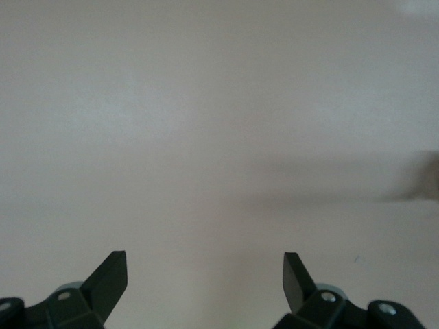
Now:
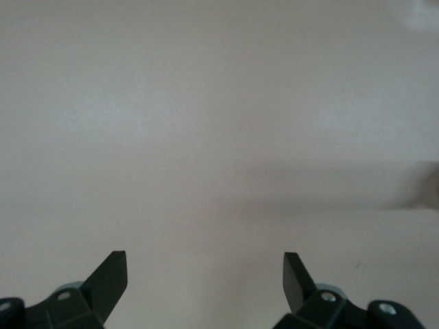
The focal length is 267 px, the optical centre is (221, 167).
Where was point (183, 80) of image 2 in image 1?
[172, 76]
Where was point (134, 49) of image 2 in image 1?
[121, 46]
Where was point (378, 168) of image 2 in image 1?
[375, 159]
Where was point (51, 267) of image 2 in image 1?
[48, 267]
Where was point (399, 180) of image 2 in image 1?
[397, 171]
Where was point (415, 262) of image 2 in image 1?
[415, 254]
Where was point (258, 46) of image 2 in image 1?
[248, 38]
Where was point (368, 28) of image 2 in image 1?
[360, 15]
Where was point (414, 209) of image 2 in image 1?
[413, 200]
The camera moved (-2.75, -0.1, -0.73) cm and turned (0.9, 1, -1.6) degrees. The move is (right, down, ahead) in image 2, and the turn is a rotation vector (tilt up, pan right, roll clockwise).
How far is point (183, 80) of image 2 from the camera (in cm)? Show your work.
In image 1: (172, 76)
Lens distortion: small
Corrected for the turn = (172, 76) rotated by (-0.9, -1, 1.6) degrees = (170, 79)
Disparity in x = 170 - 183 = -13 px
Pixels from centre = 170 - 221 = -51 px
Depth = (focal length * move right - pixels from centre * move ahead) / disparity = (267 * (-2.75) - (-51) * (-0.73)) / (-13) = (-734.25 - 37.23) / (-13) = -771.48 / (-13) = 59.3 cm
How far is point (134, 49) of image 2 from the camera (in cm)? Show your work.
In image 1: (121, 46)
Lens distortion: small
Corrected for the turn = (121, 46) rotated by (-0.9, -1, 1.6) degrees = (120, 47)
Disparity in x = 120 - 134 = -14 px
Pixels from centre = 120 - 221 = -101 px
Depth = (focal length * move right - pixels from centre * move ahead) / disparity = (267 * (-2.75) - (-101) * (-0.73)) / (-14) = (-734.25 - 73.73) / (-14) = -807.98 / (-14) = 57.7 cm
